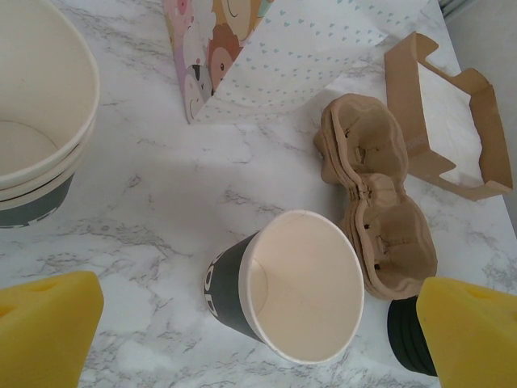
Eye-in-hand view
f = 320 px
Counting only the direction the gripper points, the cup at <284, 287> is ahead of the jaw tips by 123 mm.
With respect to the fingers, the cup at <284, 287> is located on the right.
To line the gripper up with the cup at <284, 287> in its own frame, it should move 20 mm to the right and 126 mm down.
